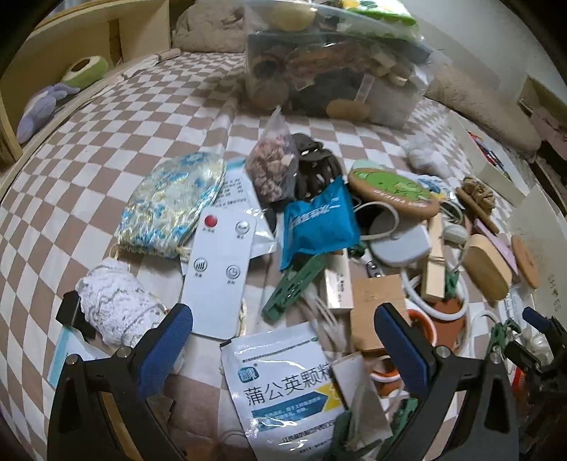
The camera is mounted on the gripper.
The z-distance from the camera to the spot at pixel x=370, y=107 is 12 inches.
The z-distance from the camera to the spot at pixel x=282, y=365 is 4 inches.
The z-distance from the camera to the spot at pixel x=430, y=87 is 21 inches.
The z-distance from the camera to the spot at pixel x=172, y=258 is 5 inches.
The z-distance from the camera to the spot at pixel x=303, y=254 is 6 inches.
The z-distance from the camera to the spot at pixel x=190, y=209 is 6 inches.
